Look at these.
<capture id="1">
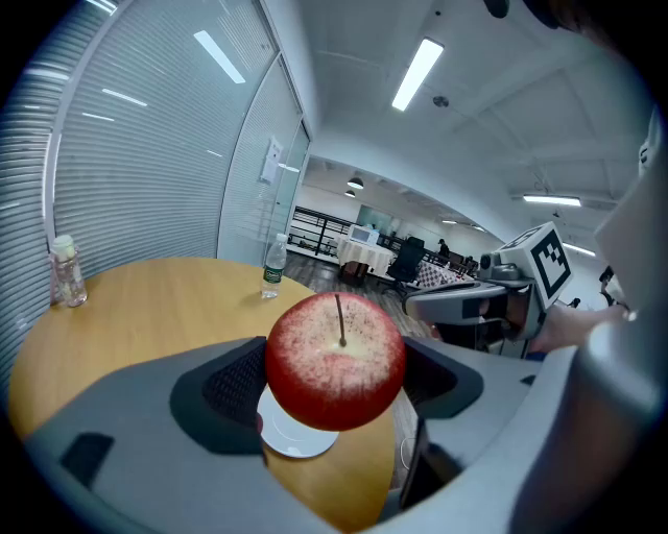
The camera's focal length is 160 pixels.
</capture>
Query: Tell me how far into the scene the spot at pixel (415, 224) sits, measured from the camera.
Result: about 4.43 m
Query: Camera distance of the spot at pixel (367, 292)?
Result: about 2.60 m
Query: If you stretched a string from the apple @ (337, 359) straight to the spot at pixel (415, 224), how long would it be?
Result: about 5.22 m
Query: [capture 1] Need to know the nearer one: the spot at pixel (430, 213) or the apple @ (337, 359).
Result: the apple @ (337, 359)
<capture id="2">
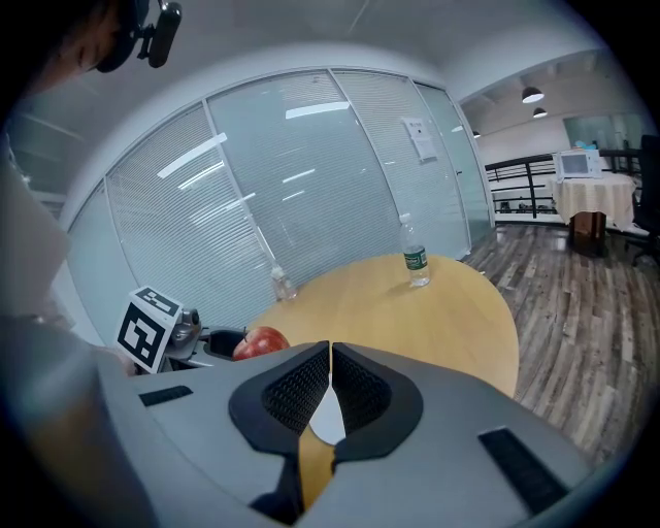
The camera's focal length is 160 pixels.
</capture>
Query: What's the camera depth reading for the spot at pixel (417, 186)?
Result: about 1.25 m
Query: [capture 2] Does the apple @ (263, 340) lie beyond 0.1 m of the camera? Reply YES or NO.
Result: YES
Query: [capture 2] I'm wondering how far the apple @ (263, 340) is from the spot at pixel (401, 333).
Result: about 0.30 m
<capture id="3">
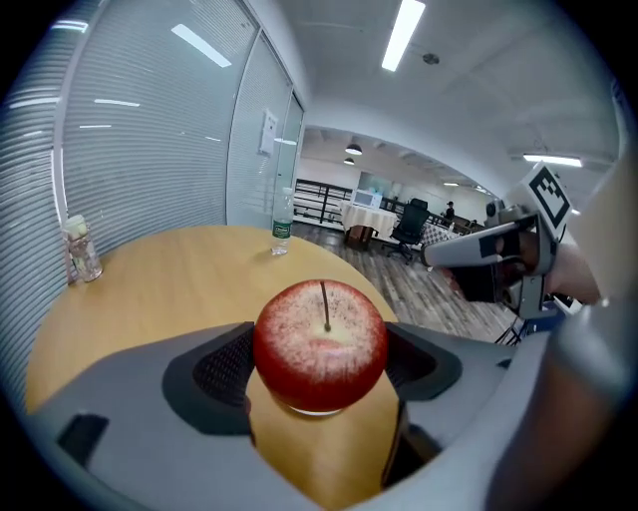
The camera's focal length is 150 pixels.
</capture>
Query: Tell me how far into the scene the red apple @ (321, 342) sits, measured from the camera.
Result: about 0.06 m
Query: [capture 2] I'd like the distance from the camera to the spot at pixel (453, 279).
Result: about 0.40 m
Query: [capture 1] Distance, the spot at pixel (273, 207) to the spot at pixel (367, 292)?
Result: about 1.99 m
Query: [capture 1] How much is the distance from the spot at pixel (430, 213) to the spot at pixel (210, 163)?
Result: about 5.26 m
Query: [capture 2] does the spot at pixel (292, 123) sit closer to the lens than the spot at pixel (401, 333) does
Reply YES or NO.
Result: NO
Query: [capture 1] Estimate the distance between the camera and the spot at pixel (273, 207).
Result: about 2.07 m
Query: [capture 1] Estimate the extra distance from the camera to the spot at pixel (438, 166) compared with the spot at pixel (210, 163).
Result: about 1.83 m
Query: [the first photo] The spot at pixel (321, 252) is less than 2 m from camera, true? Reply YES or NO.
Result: NO
